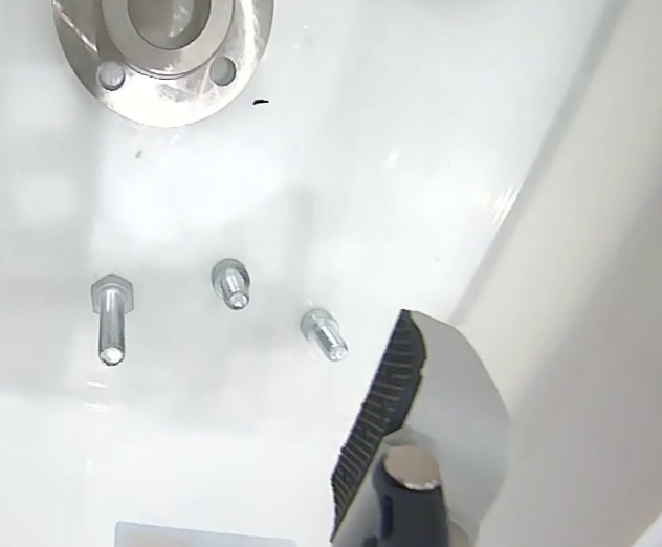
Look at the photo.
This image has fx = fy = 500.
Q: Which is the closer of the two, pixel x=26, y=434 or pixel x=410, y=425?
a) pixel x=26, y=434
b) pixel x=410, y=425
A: b
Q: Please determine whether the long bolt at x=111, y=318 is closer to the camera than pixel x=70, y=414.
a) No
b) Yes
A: b
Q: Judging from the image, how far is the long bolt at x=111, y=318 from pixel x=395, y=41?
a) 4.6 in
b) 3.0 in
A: a
